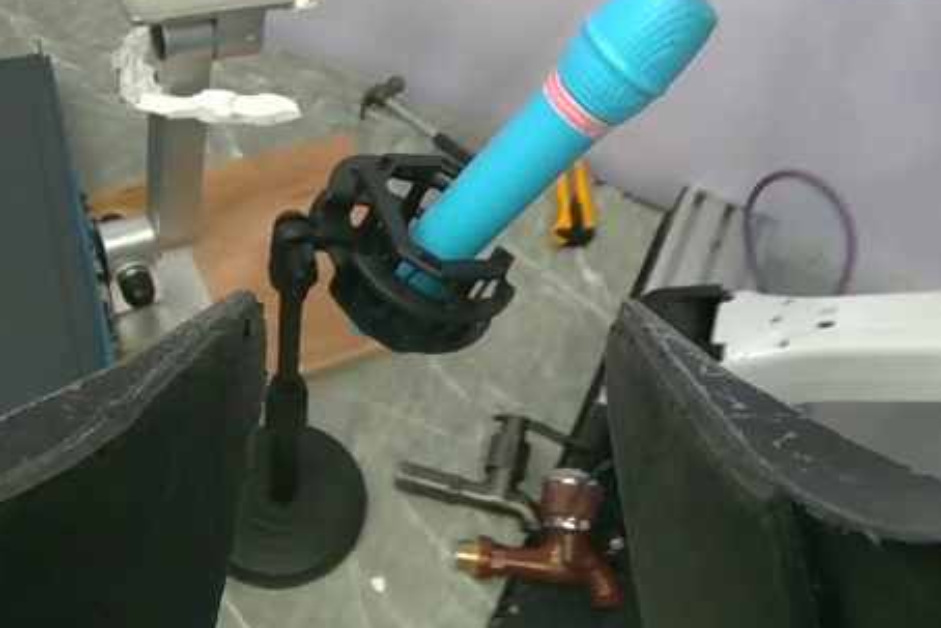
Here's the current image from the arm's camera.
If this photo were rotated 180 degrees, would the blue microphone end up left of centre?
Yes.
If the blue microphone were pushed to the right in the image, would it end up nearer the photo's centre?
No.
